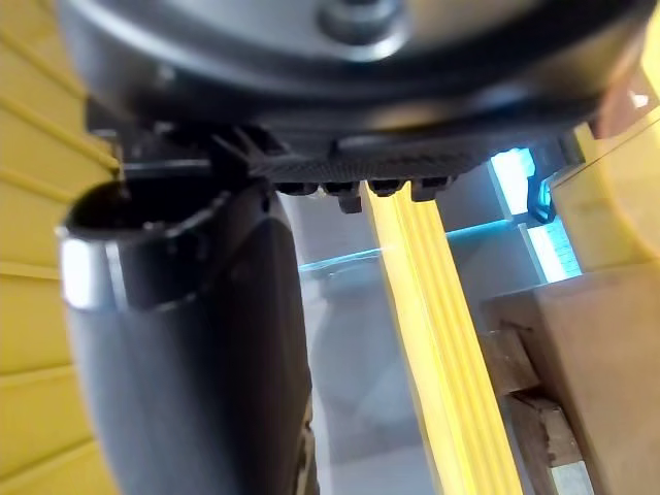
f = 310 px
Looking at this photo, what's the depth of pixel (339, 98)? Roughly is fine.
~48 mm
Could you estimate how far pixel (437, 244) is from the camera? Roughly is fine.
~360 mm
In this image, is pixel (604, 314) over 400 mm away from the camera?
yes
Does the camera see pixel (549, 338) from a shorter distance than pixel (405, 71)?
no
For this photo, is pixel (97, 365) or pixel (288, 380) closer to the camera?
pixel (97, 365)
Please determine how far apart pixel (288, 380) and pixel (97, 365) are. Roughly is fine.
~35 mm
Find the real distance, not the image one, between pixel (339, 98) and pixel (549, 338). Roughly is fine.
~628 mm
